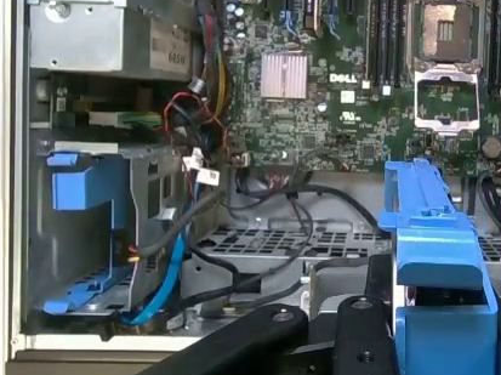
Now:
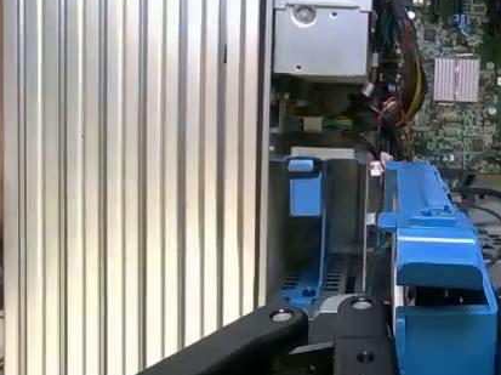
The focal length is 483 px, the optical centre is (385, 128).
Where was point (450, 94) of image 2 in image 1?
[279, 90]
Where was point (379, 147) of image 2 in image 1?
[192, 143]
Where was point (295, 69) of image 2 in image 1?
[51, 64]
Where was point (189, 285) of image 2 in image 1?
hidden
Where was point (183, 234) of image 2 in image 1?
hidden
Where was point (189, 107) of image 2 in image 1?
hidden
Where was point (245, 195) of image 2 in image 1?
hidden
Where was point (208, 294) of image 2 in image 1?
hidden
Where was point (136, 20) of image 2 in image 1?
out of view
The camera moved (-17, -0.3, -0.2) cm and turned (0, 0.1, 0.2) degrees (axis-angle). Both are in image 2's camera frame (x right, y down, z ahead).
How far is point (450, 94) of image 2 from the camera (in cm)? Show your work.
Match in image 1: (279, 90)
Lens distortion: small
Corrected for the turn = (279, 90) rotated by (0, -0.1, -0.2) degrees = (278, 90)
Parallax in x = 278 - 450 = -172 px
Pixels from centre = 278 - 385 = -107 px
Depth = (focal length × move right - pixels from centre × move ahead) / parallax = (483 × (-17) - (-107) × (-0.2)) / (-172) = (-8211 - 21.4) / (-172) = -8232.4 / (-172) = 47.9 cm
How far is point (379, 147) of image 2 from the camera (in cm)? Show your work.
Match in image 1: (192, 143)
Lens distortion: small
Corrected for the turn = (192, 143) rotated by (0, -0.1, -0.2) degrees = (191, 144)
Parallax in x = 191 - 379 = -188 px
Pixels from centre = 191 - 385 = -194 px
Depth = (focal length × move right - pixels from centre × move ahead) / parallax = (483 × (-17) - (-194) × (-0.2)) / (-188) = (-8211 - 38.8) / (-188) = -8249.8 / (-188) = 43.9 cm
